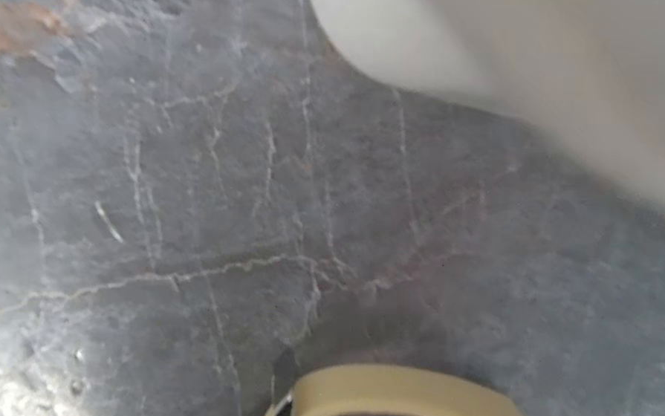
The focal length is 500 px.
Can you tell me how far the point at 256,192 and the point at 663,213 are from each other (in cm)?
8.6

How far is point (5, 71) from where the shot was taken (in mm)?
78

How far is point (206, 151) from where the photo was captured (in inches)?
3.50

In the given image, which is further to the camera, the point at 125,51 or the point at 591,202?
the point at 591,202

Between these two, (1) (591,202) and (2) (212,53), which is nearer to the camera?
(2) (212,53)

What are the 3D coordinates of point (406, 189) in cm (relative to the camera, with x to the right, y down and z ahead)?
(1.4, -0.4, 10.0)

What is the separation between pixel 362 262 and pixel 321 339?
0.02 m

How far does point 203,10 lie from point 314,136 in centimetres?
2.9

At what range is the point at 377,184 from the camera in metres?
0.10

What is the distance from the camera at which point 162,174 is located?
0.287 ft

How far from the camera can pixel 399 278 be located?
0.10 m

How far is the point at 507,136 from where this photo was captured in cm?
10.3

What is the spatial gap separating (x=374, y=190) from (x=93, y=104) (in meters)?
0.05

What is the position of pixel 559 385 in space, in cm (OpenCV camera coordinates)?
(4.8, 3.6, 11.8)

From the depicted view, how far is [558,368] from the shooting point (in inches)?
4.60

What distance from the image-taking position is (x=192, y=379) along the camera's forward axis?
0.10m

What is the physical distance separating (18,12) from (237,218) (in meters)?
0.05

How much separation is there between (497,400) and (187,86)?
0.08m

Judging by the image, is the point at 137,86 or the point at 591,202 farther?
the point at 591,202

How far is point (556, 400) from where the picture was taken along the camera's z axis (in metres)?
0.12

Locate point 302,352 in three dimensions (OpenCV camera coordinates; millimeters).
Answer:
(-7, 27, 101)
